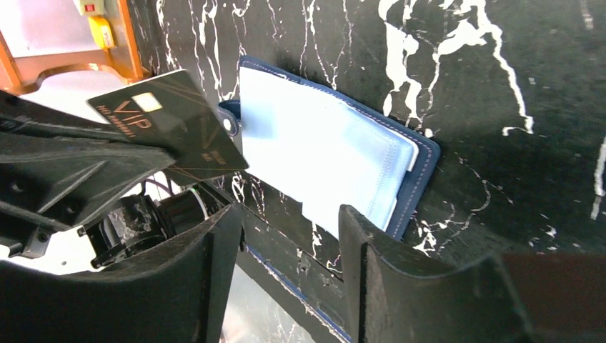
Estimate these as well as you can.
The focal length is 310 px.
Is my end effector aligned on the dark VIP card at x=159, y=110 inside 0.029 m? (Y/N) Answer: N
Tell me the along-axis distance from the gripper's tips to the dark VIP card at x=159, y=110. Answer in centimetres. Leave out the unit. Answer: 5
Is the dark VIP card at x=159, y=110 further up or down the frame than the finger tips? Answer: up
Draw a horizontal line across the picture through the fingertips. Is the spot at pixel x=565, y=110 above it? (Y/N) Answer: Y
